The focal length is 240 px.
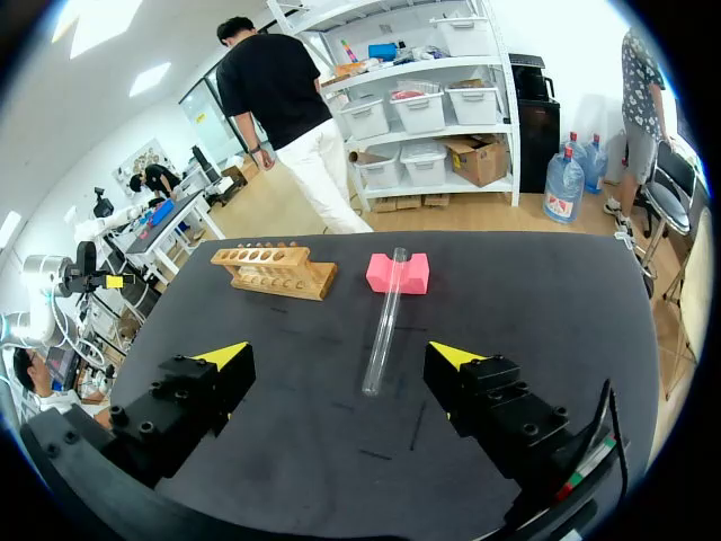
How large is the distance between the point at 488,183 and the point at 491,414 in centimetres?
164.4

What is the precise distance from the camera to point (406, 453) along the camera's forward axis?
18.3 cm

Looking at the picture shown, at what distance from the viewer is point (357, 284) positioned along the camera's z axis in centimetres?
36.9

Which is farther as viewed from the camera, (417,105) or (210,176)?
(210,176)

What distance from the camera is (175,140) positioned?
141.46 inches

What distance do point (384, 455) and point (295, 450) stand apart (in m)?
0.109

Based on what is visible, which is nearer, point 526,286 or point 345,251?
point 526,286

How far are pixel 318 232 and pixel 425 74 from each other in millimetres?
1523

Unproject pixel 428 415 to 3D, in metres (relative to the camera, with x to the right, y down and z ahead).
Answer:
(0.088, 0.163, 0.205)

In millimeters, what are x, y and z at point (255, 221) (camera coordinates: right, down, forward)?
(-1043, -471, 2578)

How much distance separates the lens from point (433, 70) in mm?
1188

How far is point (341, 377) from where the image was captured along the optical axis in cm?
27.4

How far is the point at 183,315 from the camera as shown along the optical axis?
0.491 metres

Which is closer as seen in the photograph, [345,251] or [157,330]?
[345,251]

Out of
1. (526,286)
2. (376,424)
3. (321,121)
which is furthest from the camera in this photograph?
(321,121)

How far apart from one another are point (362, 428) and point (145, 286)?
2322 mm

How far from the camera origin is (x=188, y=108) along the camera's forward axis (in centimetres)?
351.4

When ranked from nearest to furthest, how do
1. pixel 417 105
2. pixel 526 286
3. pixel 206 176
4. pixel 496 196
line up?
pixel 526 286 < pixel 417 105 < pixel 496 196 < pixel 206 176

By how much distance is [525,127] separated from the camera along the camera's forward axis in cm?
99.5

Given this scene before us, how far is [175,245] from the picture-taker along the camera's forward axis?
131.05 inches

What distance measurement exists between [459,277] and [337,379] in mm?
213

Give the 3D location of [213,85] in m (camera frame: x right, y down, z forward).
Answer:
(-2.550, -3.418, 3.088)

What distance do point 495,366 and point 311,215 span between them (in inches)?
85.71
